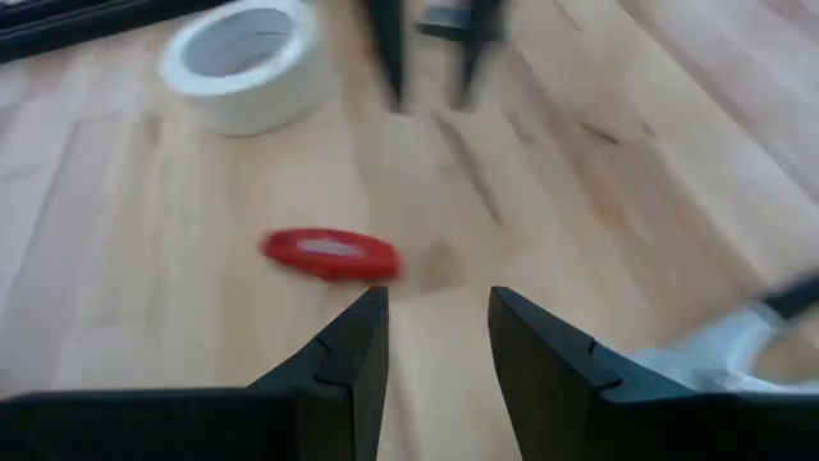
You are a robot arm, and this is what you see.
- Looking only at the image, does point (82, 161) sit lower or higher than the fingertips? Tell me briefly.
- In the image, point (82, 161) appears higher than the fingertips.
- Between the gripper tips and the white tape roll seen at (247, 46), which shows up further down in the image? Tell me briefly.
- The gripper tips are further down in the image.
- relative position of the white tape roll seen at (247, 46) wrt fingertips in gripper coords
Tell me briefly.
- Approximately 0.137 m left, 0.083 m up and 0.247 m forward.
